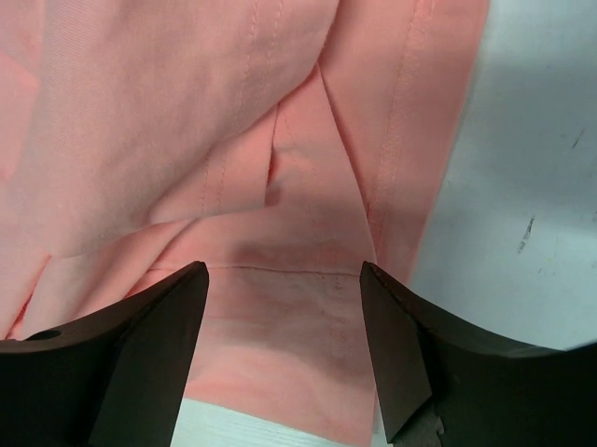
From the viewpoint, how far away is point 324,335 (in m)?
0.180

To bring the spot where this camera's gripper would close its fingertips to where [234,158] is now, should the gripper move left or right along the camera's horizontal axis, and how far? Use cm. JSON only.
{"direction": "left", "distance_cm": 1.9}

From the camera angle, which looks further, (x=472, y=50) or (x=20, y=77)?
(x=20, y=77)

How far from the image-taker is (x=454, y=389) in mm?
62

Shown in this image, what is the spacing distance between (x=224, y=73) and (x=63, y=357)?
0.284 feet

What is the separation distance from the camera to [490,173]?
0.133m

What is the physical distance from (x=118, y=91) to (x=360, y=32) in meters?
0.081

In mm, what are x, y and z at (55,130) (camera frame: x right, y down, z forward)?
(-75, -30, 111)

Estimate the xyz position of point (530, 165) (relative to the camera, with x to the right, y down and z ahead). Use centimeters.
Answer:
(8.3, -2.3, 12.9)

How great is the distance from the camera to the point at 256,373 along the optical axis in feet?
0.660

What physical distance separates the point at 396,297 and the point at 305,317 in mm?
82

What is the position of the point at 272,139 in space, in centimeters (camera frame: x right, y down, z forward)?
(-1.0, -3.5, 14.1)

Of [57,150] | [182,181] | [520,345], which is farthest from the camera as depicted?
[182,181]

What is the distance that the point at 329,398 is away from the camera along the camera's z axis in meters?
0.197

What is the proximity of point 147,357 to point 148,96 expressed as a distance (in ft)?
0.241

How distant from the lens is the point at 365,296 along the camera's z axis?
0.466 feet

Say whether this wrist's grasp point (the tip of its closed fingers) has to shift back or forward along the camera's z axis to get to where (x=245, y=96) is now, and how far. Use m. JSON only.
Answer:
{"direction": "back", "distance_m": 0.032}

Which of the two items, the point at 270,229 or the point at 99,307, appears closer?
the point at 270,229

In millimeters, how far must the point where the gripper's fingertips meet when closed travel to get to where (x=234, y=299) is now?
47

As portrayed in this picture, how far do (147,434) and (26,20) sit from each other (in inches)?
6.41

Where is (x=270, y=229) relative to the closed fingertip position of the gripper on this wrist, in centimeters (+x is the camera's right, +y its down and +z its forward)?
(-0.6, -1.6, 1.3)

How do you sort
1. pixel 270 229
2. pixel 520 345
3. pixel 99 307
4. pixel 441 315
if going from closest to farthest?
pixel 520 345, pixel 441 315, pixel 270 229, pixel 99 307

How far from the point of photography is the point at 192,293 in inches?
5.09

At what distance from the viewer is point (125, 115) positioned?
0.109 metres

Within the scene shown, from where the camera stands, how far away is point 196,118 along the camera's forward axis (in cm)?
11.6

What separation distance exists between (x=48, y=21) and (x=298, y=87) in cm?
7.6

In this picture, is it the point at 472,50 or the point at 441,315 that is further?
the point at 472,50
